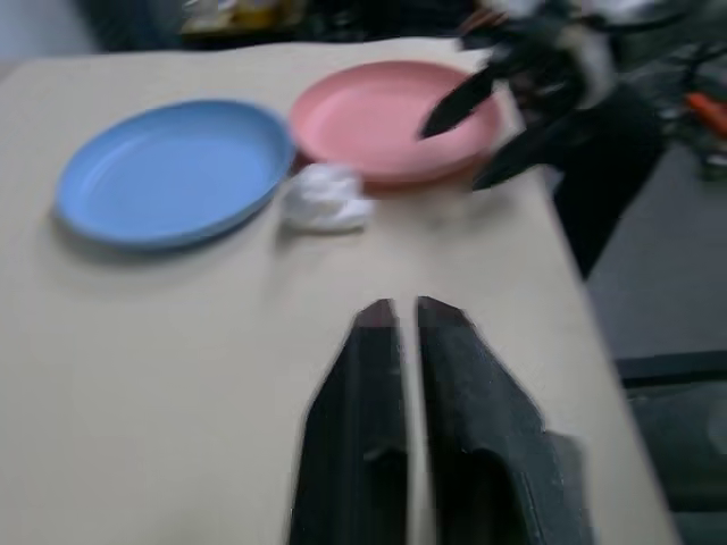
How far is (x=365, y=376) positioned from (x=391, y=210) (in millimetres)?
284

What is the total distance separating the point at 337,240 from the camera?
328 millimetres

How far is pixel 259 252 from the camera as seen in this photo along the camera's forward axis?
325mm

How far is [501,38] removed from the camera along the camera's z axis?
0.285 metres

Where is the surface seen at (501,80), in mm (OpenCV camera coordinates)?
(96, -135, 312)

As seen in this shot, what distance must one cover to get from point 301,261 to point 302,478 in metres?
0.260

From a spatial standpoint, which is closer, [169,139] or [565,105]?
[565,105]

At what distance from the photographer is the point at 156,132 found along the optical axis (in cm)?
43.0

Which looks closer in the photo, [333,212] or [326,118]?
[333,212]

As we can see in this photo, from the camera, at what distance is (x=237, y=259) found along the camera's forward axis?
0.322 m

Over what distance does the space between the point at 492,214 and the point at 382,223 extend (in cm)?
8.3

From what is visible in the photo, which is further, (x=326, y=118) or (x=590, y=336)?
(x=326, y=118)

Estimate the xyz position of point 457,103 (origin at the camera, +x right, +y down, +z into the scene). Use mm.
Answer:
(72, -131, 346)

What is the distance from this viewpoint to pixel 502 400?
2.62 inches

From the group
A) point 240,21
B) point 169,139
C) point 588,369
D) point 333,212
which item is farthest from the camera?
point 240,21

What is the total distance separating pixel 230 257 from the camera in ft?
1.061

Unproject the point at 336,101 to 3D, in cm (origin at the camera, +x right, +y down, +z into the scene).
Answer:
(-2.7, -17.5, 45.6)

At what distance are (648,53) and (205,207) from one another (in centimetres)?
33.0

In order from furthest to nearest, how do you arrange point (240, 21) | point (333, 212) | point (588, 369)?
point (240, 21), point (333, 212), point (588, 369)

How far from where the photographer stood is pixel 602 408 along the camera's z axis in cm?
23.6

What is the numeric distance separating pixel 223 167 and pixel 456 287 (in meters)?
0.228

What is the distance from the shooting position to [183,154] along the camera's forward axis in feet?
1.331

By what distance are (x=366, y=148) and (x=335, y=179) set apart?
0.307 feet
